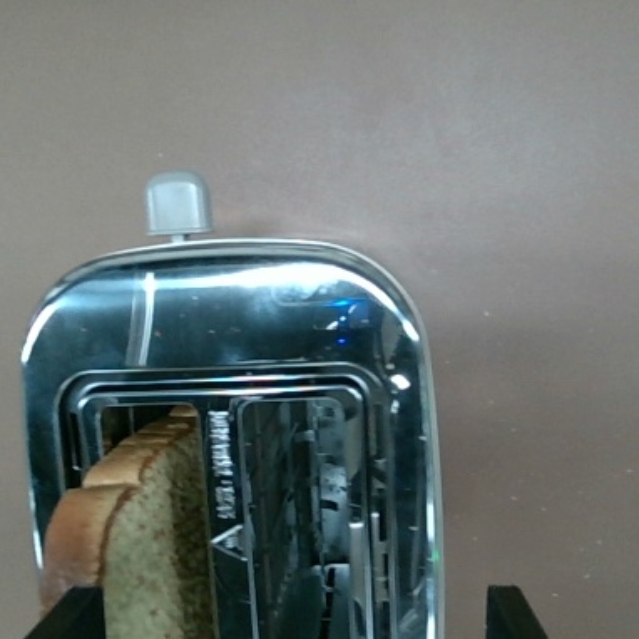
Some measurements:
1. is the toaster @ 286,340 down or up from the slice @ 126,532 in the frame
Up
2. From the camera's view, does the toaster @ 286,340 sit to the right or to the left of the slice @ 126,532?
Right
